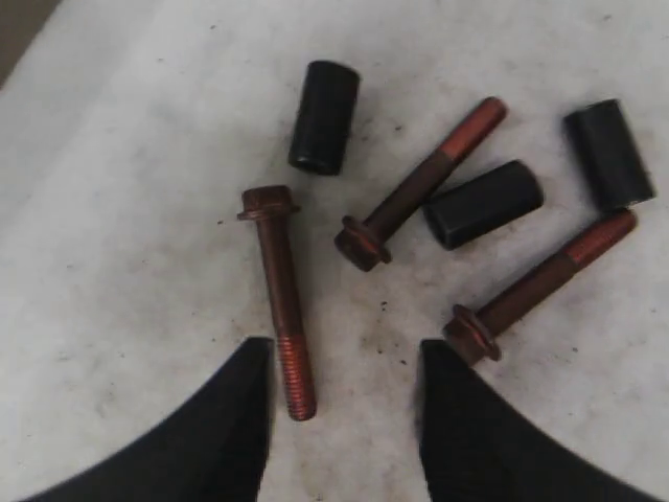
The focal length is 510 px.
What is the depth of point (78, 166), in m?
0.170
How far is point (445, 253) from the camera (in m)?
0.173
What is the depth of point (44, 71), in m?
0.171
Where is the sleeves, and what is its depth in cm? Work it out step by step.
Pixel: (325, 116)
Edges: (312, 172), (337, 63)
Span in the image = √((337 - 312)² + (172 - 63)²) = 112 px
Physical span ≈ 3.5 cm
Distance = focal length · physical span / span in the image = 510 · 3.5 / 112 = 15.9 cm
